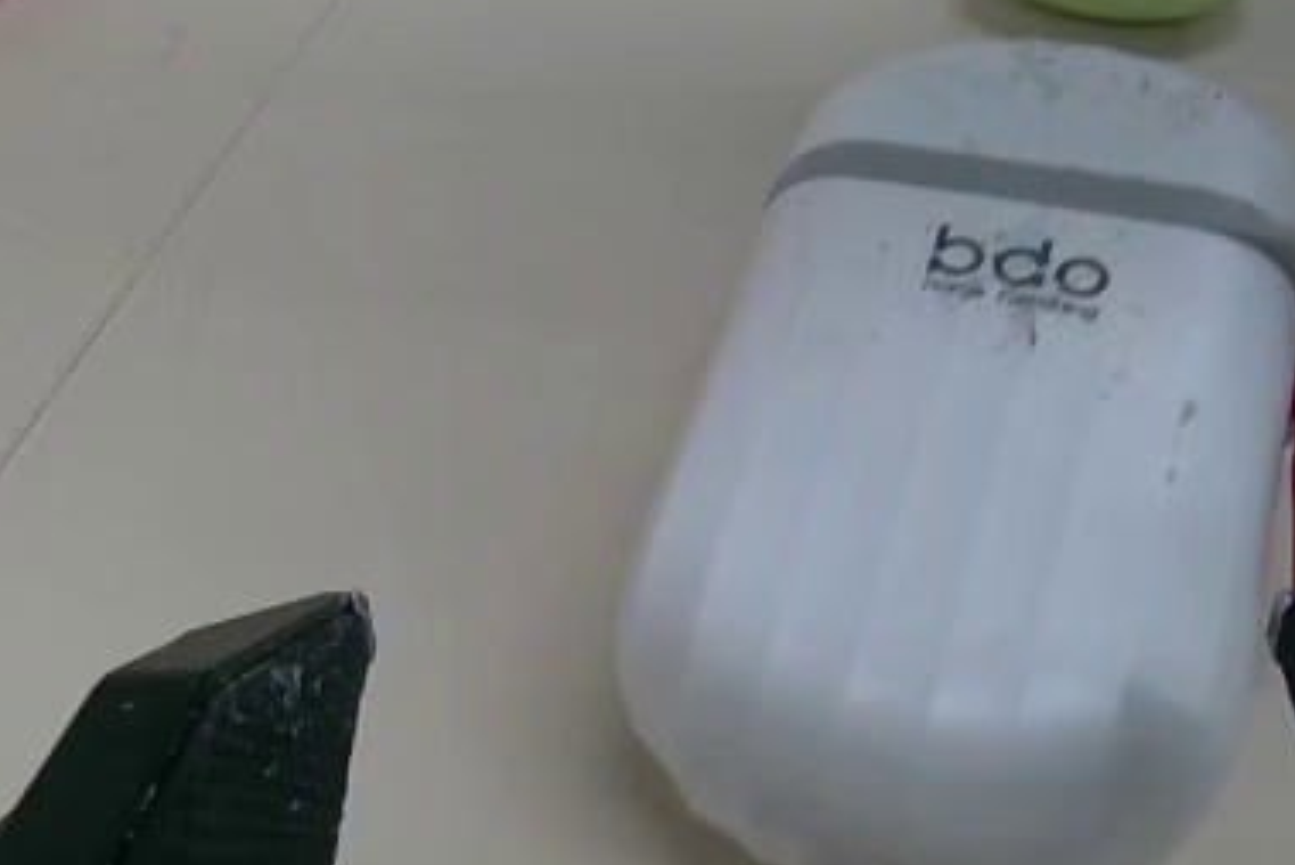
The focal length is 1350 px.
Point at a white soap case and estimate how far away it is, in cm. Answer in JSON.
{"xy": [937, 641], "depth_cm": 12.3}
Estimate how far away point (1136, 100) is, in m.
0.16
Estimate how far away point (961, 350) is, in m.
0.14
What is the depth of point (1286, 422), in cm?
15.0
